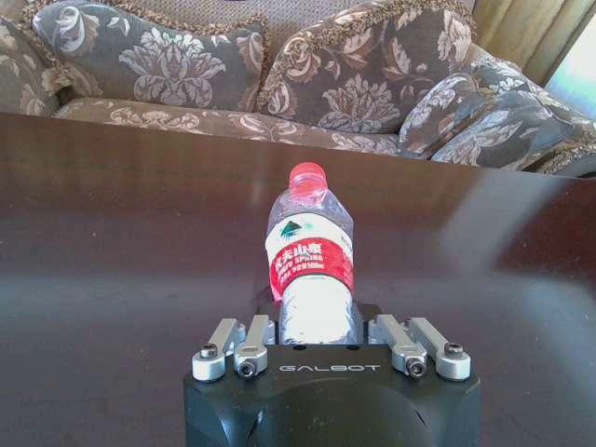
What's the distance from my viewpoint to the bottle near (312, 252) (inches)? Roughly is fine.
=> 8
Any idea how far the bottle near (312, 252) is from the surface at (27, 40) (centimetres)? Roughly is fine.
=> 124
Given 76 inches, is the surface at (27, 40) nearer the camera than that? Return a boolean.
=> True
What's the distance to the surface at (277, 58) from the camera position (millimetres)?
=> 1256
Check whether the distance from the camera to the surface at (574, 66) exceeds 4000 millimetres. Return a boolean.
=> False
